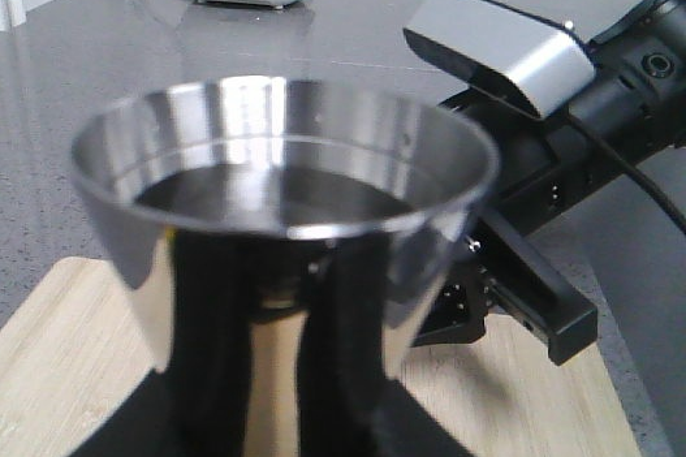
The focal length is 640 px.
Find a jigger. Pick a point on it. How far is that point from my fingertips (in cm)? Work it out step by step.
Where the fingertips would meet: pixel (268, 368), depth ≈ 11.6 cm
Jigger: pixel (297, 244), depth ≈ 5.1 cm
Forward = object depth − fingertip depth = 5.1 − 11.6 = -6.5 cm
Right of the fingertips ≈ 0.3 cm
Down from the fingertips ≈ -2.8 cm
Straight-line distance = √(forward² + right² + down²) = √((-6.5)² + 0.3² + (-2.8)²) = 7.1 cm
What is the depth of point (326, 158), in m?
0.096
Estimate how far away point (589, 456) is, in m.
0.251
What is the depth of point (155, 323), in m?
0.065
